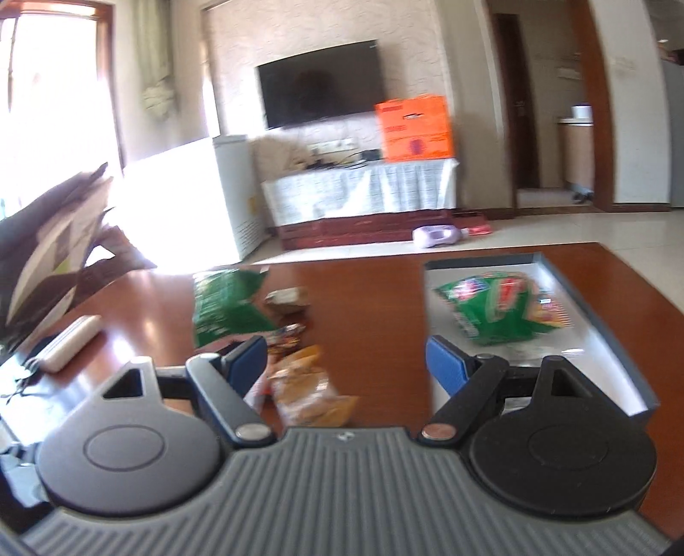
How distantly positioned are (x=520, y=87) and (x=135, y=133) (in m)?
3.820

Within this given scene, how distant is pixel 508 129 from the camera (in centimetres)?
193.0

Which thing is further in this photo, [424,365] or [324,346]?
[324,346]

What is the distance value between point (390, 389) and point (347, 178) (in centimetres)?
174.3

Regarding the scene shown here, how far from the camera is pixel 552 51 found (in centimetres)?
243.3

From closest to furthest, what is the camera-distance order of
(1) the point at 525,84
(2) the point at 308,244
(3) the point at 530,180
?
(2) the point at 308,244 < (1) the point at 525,84 < (3) the point at 530,180

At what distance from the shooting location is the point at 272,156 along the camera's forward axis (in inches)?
92.17

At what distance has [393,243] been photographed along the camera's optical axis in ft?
6.594

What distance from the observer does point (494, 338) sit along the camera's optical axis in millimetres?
278

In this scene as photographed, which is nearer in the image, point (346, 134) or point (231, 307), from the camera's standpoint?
point (231, 307)

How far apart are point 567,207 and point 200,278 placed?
112.54 inches

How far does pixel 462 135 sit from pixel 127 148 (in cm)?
252.6

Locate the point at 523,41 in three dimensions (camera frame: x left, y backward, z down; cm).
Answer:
(-195.5, -248.7, -243.2)

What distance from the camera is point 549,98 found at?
2700 mm

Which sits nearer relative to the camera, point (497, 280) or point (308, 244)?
point (497, 280)

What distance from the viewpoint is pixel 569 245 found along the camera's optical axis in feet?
1.645

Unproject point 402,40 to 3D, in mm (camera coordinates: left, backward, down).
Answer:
(-393, -1843, -1561)

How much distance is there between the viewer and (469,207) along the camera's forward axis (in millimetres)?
2220

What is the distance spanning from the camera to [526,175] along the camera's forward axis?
3143 millimetres

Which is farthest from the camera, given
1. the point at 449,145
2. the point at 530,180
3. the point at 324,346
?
the point at 530,180

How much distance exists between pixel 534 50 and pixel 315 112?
2.688 meters

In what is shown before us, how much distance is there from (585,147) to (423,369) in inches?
128.96

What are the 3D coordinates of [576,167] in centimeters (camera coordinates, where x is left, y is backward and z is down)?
(-240.2, -257.9, -96.8)
